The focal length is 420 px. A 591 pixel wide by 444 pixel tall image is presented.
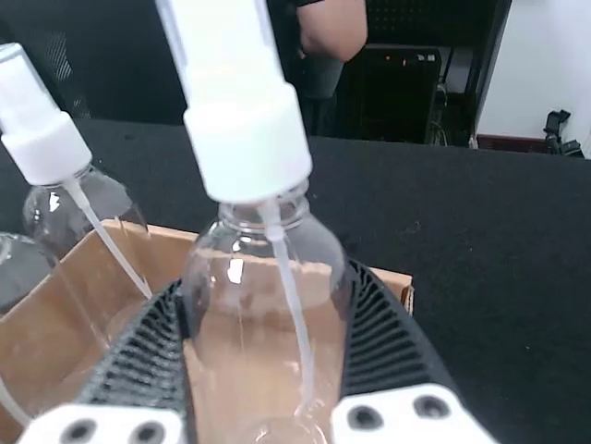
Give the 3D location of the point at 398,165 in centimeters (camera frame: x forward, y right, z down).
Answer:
(32.5, 8.4, -4.1)

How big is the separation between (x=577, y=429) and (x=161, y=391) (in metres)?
0.179

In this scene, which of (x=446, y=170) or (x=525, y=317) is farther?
(x=446, y=170)

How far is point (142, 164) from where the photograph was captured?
0.341 m

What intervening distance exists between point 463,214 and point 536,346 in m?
0.099

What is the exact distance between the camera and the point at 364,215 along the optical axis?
0.930 feet

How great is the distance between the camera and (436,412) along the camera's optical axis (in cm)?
7.8

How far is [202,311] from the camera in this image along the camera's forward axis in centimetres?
11.1

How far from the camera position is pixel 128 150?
0.360 m

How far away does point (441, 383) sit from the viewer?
8.4 centimetres

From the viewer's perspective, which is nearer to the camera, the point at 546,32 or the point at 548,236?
the point at 548,236

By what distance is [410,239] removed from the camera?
0.265 meters

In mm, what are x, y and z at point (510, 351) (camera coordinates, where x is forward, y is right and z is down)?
(203, 106, 64)

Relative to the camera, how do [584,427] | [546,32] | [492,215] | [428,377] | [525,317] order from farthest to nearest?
[546,32] > [492,215] > [525,317] > [584,427] > [428,377]

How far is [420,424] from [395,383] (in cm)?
1.2

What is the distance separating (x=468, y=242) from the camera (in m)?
0.260

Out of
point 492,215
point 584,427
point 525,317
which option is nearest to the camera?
point 584,427

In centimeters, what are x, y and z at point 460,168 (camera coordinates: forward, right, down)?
(31.6, 12.8, -3.7)

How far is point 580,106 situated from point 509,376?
143.1cm

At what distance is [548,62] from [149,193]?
138.7 cm

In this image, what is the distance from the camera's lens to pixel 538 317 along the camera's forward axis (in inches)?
8.56

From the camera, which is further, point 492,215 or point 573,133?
point 573,133

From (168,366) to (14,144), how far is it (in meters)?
0.096
